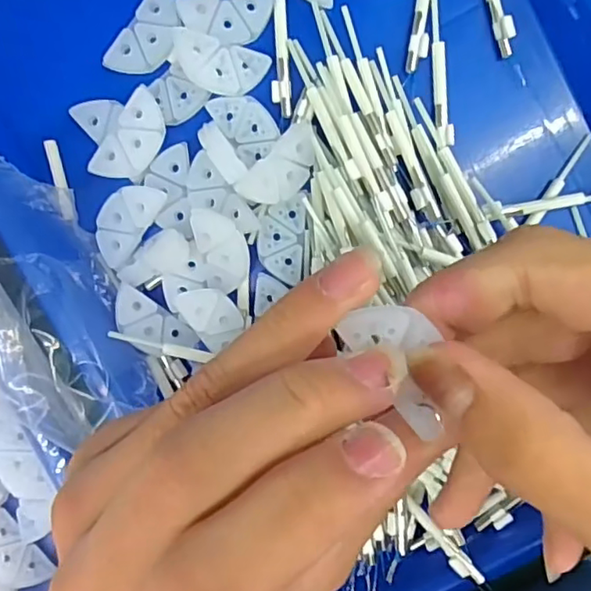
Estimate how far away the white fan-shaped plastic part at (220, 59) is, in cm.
23.3
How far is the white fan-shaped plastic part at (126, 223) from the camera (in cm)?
24.1
